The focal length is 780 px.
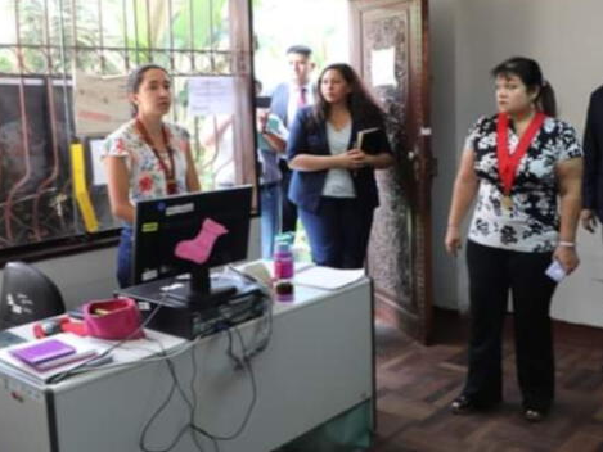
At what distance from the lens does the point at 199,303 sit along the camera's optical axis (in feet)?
7.28

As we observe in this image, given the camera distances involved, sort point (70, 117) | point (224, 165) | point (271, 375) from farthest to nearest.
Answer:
point (224, 165)
point (70, 117)
point (271, 375)

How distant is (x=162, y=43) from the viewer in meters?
3.31

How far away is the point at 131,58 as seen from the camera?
126 inches

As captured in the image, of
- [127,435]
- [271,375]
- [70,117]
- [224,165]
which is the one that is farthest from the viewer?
[224,165]

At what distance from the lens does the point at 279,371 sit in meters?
2.48

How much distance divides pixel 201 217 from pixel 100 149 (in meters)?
1.07

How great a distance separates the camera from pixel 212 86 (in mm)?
3517

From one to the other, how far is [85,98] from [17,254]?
656mm

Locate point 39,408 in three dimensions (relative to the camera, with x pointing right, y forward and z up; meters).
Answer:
(-0.63, 1.88, -0.44)

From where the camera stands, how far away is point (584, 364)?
3.67 metres

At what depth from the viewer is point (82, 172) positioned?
10.1ft

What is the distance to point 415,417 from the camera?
10.3 ft

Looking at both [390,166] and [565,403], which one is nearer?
[565,403]

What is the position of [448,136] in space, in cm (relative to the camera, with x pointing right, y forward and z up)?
(83, 442, 51)

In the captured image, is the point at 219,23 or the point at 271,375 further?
the point at 219,23

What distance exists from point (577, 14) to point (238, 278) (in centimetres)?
242

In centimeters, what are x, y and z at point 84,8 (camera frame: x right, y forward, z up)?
(-84, 303, 84)

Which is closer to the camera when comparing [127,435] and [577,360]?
[127,435]

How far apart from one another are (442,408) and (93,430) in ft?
5.50

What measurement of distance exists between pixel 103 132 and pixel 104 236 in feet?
1.35

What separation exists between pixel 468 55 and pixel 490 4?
0.97 feet

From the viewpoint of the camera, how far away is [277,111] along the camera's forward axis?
4310mm
